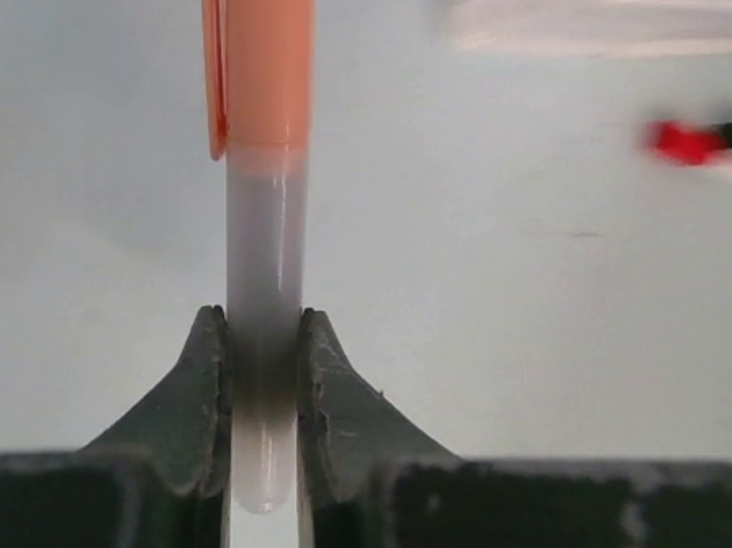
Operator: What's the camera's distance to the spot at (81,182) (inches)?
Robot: 7.8
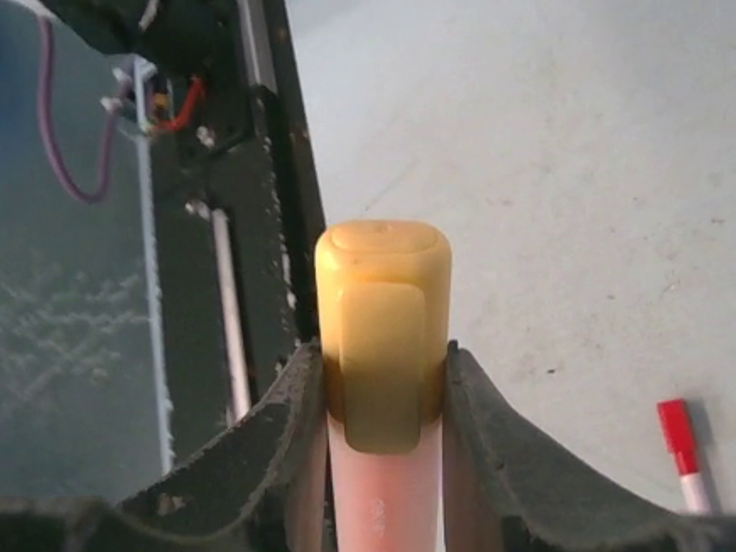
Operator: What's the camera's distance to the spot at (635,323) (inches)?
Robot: 14.0
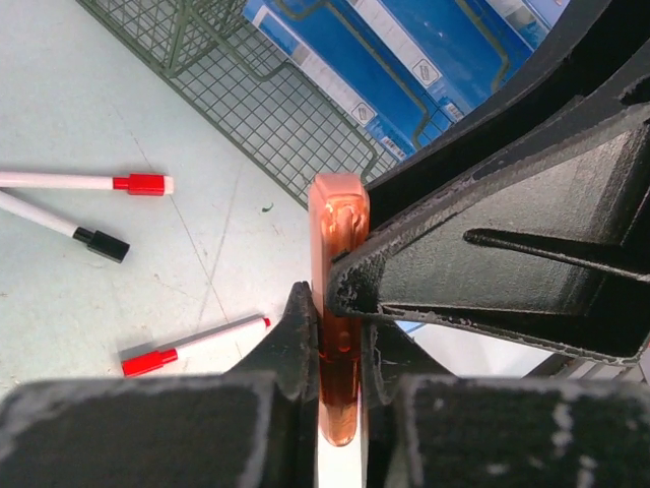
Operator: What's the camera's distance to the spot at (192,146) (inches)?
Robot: 14.0
